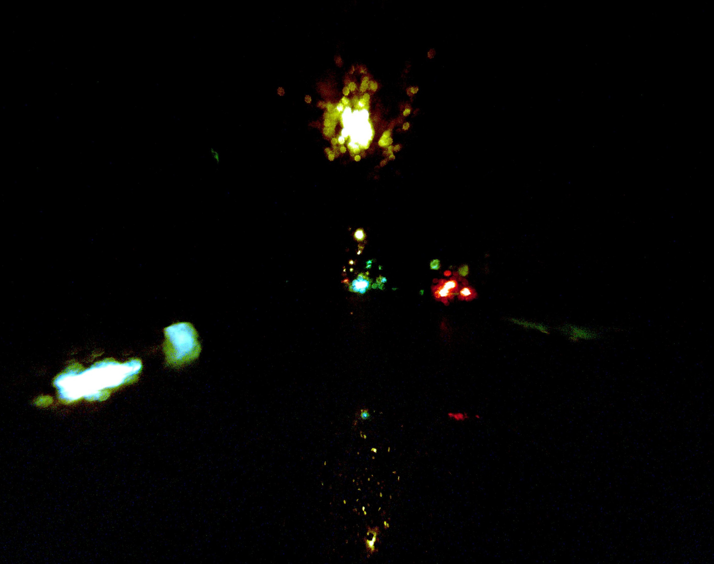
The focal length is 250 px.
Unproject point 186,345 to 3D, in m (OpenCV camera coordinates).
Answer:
(-2.77, 0.98, 4.04)

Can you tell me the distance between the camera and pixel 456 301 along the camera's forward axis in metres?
13.2

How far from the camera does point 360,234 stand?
124 ft

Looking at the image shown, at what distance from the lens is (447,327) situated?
28.6ft

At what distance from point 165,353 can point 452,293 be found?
12.4 metres

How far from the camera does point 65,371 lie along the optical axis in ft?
7.43

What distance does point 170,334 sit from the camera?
3.89 m

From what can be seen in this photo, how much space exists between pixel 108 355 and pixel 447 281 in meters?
23.5

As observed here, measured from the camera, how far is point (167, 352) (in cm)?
400

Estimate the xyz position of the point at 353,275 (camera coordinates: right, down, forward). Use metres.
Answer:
(-0.76, -1.54, 41.03)

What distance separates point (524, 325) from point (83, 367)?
8.07 m

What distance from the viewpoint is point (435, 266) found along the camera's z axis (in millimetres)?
24778

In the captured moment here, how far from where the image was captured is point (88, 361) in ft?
8.31

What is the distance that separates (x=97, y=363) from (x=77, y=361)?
155mm

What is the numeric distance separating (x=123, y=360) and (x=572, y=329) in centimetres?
766

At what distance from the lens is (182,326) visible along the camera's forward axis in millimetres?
3947

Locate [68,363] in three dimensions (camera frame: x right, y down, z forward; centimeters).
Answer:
(-279, 75, 241)

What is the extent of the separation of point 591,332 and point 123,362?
7333 millimetres
